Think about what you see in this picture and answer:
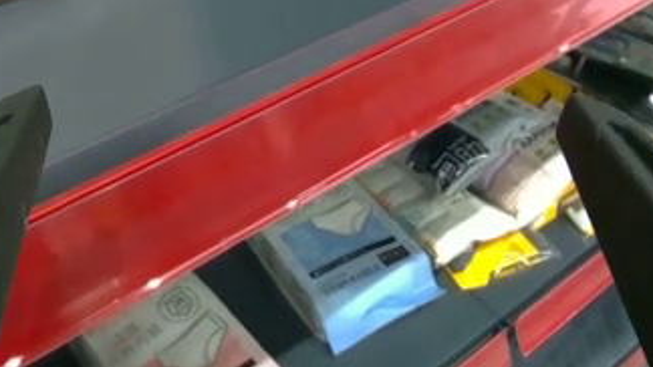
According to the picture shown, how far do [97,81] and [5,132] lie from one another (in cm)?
10.8

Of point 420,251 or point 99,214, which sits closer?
point 99,214

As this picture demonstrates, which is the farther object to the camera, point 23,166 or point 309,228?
point 309,228

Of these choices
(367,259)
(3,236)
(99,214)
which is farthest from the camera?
(367,259)

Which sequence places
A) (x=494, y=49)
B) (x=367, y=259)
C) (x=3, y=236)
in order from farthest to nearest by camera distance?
(x=367, y=259), (x=494, y=49), (x=3, y=236)

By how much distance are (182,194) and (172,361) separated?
41.0 centimetres

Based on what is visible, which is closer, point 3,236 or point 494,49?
point 3,236

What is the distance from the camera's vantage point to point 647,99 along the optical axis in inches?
32.17

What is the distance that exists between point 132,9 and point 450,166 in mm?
496

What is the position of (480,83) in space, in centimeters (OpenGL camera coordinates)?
(6.3, 4.1, -27.8)

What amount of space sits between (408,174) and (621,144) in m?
0.61

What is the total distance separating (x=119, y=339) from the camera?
0.60 m

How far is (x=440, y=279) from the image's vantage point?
68.2cm

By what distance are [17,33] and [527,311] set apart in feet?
1.89

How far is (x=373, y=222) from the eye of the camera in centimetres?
68.0

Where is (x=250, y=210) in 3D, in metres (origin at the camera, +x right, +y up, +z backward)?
(-0.026, -0.009, -0.223)

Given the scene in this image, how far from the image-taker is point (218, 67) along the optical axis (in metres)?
0.21

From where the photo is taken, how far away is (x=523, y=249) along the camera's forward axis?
0.72 m

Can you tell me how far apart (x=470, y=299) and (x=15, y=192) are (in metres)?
0.62

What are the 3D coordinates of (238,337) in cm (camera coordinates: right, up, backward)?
(-7.9, -13.6, -59.0)

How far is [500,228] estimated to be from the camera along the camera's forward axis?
70.3 cm

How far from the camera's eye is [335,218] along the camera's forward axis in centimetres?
67.9

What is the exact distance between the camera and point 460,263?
2.256 ft
